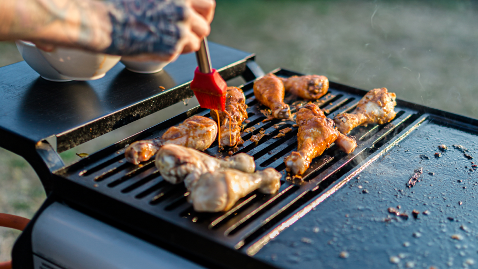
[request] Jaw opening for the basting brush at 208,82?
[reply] To fit around the basting brush at 208,82, the fingers should spread 4.3 centimeters.
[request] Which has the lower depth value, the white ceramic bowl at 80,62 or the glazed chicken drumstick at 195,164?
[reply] Of the white ceramic bowl at 80,62 and the glazed chicken drumstick at 195,164, the one in front from the camera's view is the glazed chicken drumstick.
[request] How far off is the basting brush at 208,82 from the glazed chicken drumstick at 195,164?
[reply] As the crow flies, the glazed chicken drumstick at 195,164 to the basting brush at 208,82 is 11.1 centimeters.
